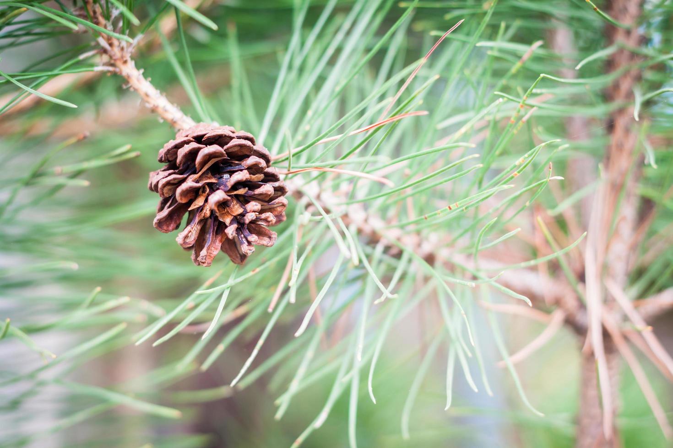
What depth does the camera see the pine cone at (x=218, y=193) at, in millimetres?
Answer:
199 mm
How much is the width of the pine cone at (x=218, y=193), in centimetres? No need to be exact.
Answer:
5 cm
